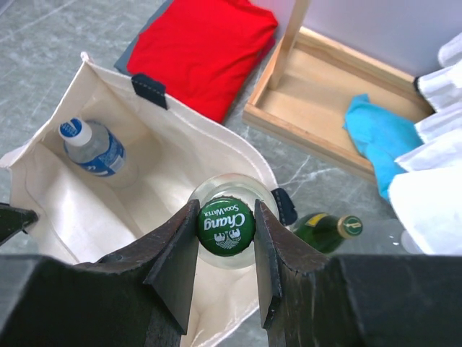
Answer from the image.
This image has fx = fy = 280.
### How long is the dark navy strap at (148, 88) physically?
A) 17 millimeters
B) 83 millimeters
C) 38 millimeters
C) 38 millimeters

